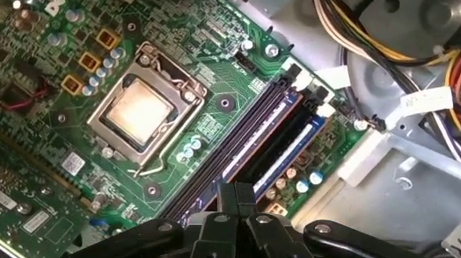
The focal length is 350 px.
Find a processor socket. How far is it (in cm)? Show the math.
Position in the image: (155, 99)
Endpoints: (116, 149), (178, 67)
Apparent size = √((178 − 116)² + (149 − 67)²) = 103 px
Physical size ≈ 6.6 cm
Depth = focal length × physical size / apparent size = 350 × 6.6 / 103 = 22.4 cm
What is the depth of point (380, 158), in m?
0.225
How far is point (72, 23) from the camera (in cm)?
21.8
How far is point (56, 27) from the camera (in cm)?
21.9
